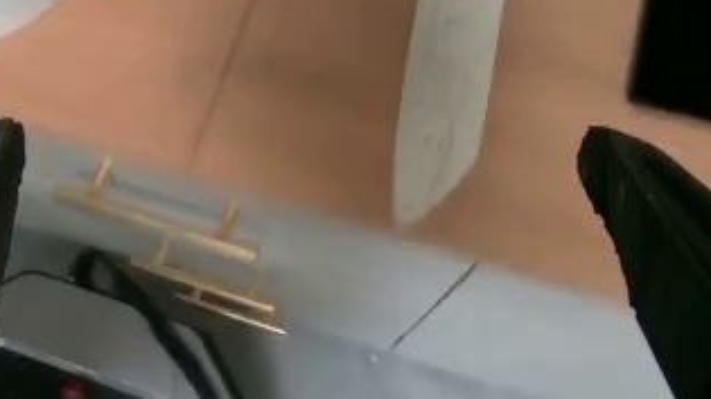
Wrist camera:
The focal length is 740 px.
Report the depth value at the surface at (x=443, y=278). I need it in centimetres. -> 41.8 cm from the camera.
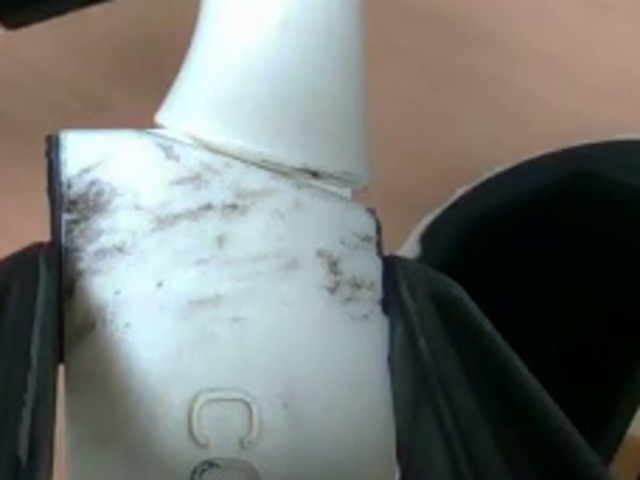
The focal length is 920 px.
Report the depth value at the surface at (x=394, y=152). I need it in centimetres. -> 56.0 cm from the camera.
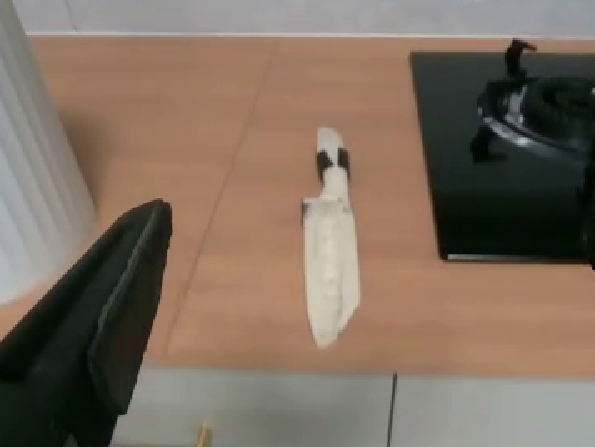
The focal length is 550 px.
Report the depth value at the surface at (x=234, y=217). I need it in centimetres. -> 49.0 cm from the camera.
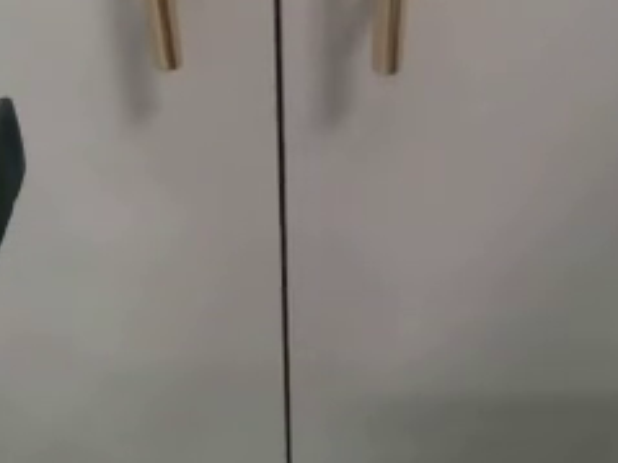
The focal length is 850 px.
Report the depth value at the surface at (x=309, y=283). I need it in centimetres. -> 41.9 cm from the camera.
